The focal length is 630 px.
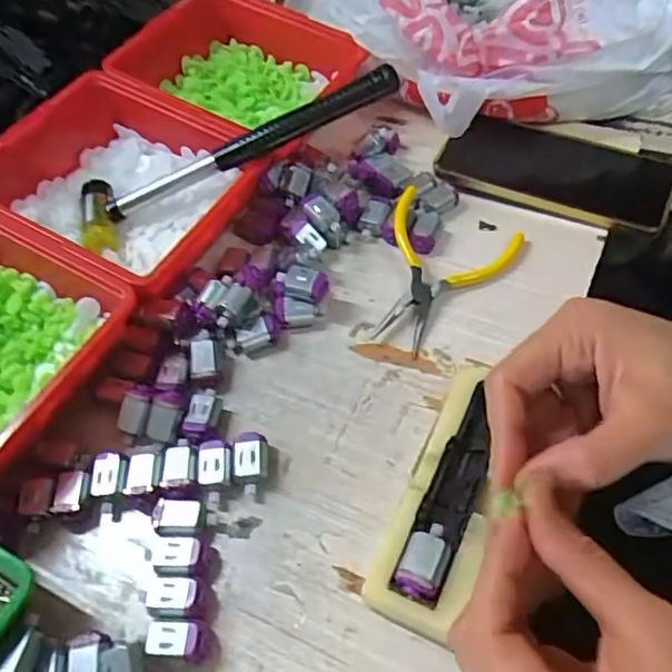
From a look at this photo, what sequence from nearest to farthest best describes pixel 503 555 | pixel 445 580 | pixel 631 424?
pixel 503 555 → pixel 631 424 → pixel 445 580

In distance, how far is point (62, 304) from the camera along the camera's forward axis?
1.308 ft

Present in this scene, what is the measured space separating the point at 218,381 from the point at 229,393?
0.010m

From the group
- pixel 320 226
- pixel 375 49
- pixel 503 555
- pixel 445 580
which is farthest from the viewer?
pixel 375 49

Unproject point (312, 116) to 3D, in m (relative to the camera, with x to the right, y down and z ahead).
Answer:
(-0.016, -0.147, 0.418)

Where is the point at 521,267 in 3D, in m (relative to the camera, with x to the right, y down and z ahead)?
(0.124, -0.046, 0.419)

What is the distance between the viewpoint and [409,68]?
467mm

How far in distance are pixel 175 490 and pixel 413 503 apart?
12.9cm

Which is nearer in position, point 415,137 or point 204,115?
point 204,115

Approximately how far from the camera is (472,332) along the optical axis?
0.393 m

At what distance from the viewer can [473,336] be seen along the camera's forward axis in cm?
39.1

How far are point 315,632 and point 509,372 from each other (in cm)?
15.9

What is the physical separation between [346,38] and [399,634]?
1.454ft

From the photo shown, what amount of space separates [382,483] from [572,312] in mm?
145

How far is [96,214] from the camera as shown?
43.5 cm

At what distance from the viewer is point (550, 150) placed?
52.5 centimetres

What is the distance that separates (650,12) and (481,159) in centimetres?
15.4

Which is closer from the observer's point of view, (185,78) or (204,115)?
(204,115)

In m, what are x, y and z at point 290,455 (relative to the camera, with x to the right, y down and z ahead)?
(-0.026, 0.068, 0.355)

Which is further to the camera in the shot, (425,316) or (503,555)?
(425,316)

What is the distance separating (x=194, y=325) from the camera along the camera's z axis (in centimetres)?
39.3

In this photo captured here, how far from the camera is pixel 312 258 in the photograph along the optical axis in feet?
1.372

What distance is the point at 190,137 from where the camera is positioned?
18.25 inches
